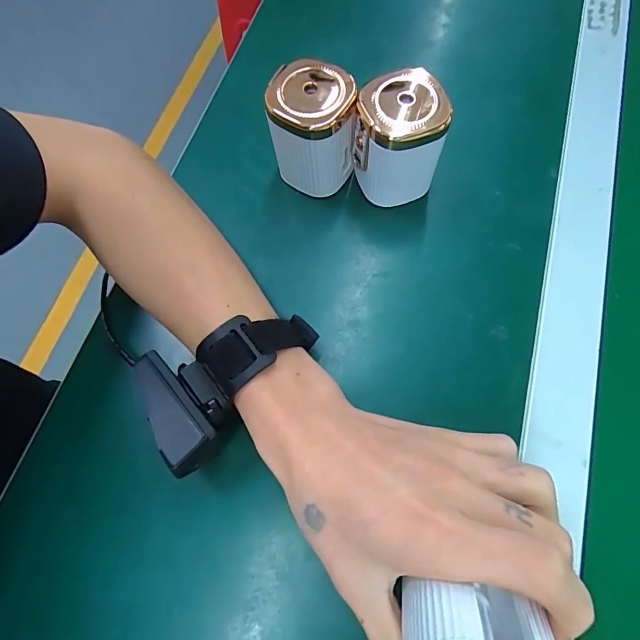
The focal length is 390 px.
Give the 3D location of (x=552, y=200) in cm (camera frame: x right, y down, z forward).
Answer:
(17.8, -9.2, 29.1)

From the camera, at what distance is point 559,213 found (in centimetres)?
28.8

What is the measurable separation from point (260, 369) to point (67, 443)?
15.2 cm

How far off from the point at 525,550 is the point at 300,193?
260 millimetres

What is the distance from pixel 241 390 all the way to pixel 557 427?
0.649 ft

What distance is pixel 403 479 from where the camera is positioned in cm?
17.8

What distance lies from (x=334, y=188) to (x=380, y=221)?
44 millimetres

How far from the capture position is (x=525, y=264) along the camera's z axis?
0.28 meters

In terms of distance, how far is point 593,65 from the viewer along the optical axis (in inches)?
12.92

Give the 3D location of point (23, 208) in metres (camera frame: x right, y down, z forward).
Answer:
(-0.160, -0.061, 0.215)

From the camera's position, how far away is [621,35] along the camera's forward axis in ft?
1.10

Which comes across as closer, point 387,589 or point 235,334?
point 387,589

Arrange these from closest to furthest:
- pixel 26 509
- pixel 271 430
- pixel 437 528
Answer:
pixel 437 528, pixel 271 430, pixel 26 509

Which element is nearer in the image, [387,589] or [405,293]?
[387,589]

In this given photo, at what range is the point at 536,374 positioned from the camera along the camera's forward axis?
25.5 cm

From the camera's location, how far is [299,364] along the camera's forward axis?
231 mm

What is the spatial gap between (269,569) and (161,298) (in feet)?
0.55

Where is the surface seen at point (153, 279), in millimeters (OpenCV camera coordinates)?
(-98, -24, 234)

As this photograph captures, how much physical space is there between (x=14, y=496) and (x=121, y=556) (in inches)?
3.16

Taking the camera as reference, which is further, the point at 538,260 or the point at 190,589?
the point at 538,260

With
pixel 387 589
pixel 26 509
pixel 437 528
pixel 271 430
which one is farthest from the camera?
pixel 26 509

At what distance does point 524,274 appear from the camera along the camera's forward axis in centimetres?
27.5

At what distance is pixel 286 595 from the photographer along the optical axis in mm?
229
